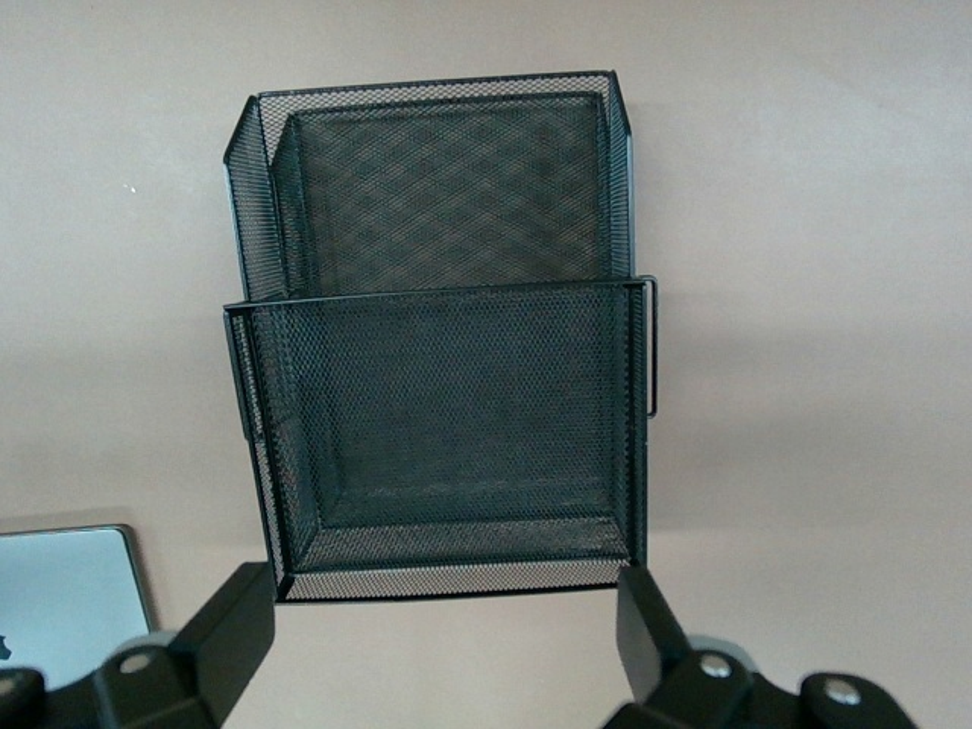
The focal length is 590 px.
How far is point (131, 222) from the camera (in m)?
0.480
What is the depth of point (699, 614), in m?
0.556
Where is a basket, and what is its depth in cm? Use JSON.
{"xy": [447, 439], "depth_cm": 51.5}
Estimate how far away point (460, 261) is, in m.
0.483
